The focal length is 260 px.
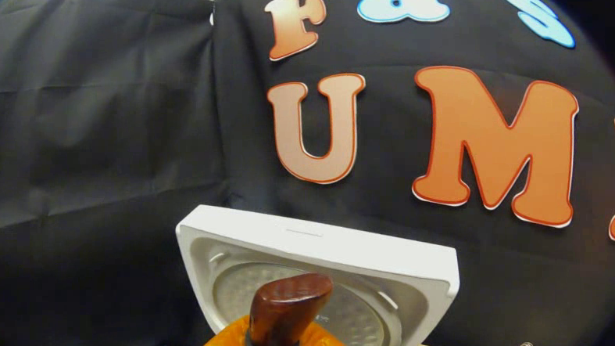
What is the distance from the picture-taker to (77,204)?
0.558 metres

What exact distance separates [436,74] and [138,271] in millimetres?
1098

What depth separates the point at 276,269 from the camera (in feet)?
0.532

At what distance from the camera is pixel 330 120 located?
0.606 m

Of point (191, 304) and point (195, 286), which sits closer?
point (195, 286)

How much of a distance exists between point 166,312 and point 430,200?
3.330 ft

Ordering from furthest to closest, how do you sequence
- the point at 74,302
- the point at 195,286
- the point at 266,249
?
the point at 74,302 → the point at 195,286 → the point at 266,249

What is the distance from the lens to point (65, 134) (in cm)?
51.6

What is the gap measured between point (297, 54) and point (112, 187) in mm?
751

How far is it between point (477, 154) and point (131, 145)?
0.901 metres

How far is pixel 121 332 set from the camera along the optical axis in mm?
619

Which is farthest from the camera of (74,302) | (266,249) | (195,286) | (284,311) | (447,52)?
(74,302)

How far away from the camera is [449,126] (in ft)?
1.424

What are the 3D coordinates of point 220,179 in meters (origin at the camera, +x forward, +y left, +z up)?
(0.863, 0.311, -0.023)

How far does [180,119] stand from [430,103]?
751 millimetres

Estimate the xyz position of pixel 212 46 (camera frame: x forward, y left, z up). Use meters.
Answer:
(0.851, 0.357, 0.601)

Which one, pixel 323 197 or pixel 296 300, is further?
pixel 323 197

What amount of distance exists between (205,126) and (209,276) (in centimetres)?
75.9

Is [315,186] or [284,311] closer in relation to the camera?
[284,311]

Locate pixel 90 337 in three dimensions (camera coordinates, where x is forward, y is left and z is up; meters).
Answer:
(0.505, 0.877, -0.755)

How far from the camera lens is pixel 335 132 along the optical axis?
1.975 feet

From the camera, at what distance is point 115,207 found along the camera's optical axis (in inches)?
25.18

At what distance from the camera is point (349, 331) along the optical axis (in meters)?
0.157
